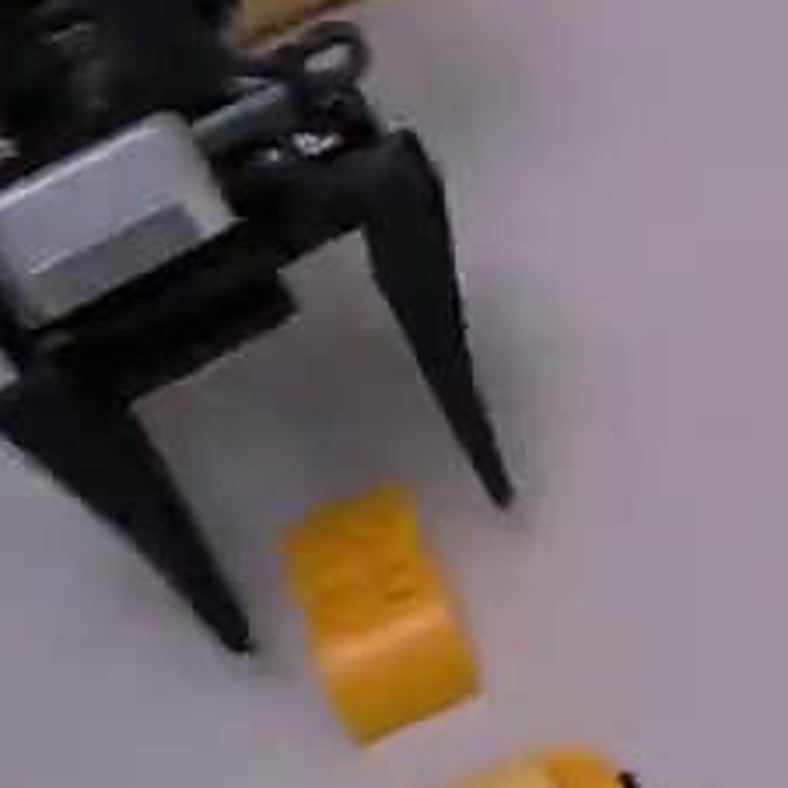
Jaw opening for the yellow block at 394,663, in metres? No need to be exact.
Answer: Looks like 0.03 m.
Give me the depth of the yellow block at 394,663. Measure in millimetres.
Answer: I'd say 304 mm.
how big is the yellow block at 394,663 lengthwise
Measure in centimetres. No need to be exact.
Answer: Around 5 cm long.
